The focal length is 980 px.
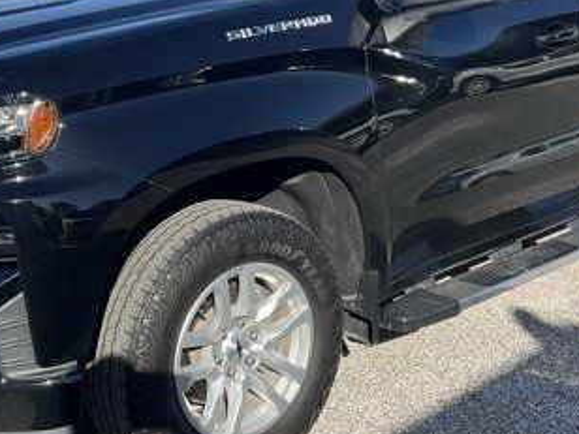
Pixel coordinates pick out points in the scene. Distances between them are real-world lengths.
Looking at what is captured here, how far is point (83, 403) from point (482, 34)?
74.4 inches

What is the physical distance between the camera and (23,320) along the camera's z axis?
2.57 meters

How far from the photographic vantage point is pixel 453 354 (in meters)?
3.92

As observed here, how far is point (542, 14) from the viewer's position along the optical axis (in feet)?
12.3

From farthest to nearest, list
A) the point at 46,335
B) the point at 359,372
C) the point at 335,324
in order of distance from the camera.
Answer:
1. the point at 359,372
2. the point at 335,324
3. the point at 46,335

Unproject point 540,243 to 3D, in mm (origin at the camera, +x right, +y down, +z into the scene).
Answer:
(1073, 111, 4171)

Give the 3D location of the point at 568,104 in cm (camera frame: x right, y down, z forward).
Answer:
(113, -46, 392)

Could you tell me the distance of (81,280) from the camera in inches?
103

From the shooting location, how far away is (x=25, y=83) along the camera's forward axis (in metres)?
2.54

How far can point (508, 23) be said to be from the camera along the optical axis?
3620 mm

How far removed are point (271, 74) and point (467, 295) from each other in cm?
114

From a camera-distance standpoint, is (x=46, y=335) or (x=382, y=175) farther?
(x=382, y=175)

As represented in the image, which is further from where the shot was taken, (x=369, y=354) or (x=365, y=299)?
(x=369, y=354)

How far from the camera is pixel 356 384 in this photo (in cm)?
372

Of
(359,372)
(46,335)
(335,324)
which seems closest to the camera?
(46,335)

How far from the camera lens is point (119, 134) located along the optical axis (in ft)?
8.65

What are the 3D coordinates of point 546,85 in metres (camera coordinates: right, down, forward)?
(1.01, -0.52, 3.79)

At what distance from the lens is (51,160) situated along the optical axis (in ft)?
8.34

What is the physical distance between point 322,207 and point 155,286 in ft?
2.68

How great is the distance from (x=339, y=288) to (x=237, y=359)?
42cm

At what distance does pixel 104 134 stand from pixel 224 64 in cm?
45

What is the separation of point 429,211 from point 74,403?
1.42 meters

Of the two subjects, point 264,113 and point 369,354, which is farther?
point 369,354
